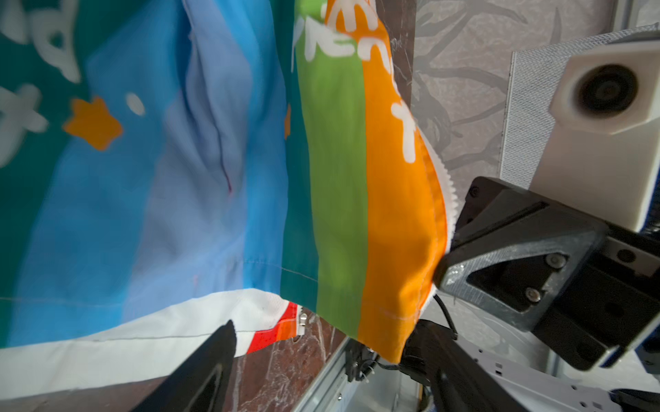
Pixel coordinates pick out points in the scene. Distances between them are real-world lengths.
- If I drew a straight line from pixel [509, 399] to pixel [441, 338], how long would it be?
- around 24 mm
- If I drew a straight line from pixel [145, 338] to pixel [204, 259], how long would it be?
- around 54 mm
- If I drew a straight line from pixel [571, 70] to pixel [567, 91], how long would it be?
- around 8 mm
